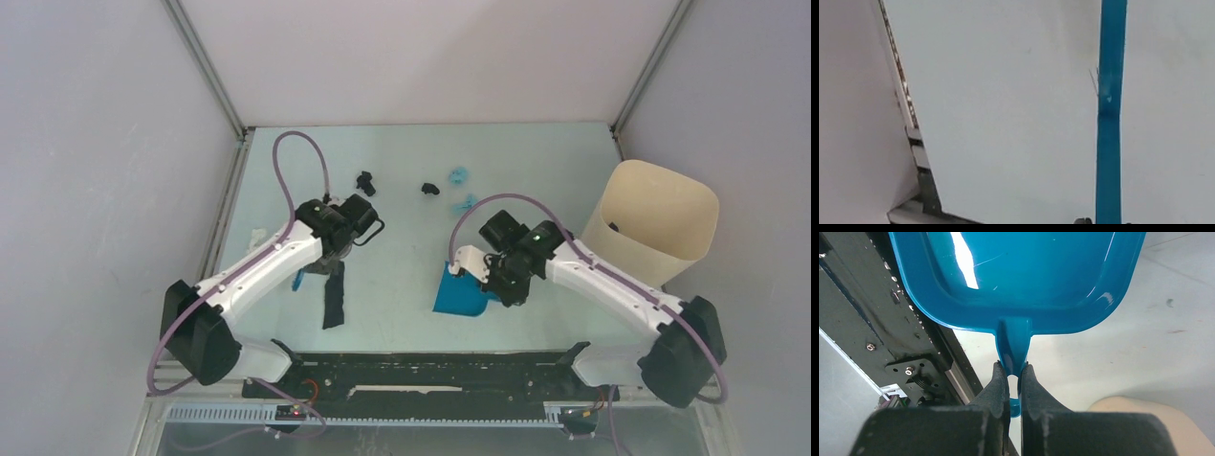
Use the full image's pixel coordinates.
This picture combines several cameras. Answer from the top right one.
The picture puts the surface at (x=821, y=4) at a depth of 453 mm.
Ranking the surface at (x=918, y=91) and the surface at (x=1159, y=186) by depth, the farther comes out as the surface at (x=918, y=91).
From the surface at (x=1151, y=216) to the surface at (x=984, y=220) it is 166 mm.
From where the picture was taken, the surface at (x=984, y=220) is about 425 mm away.
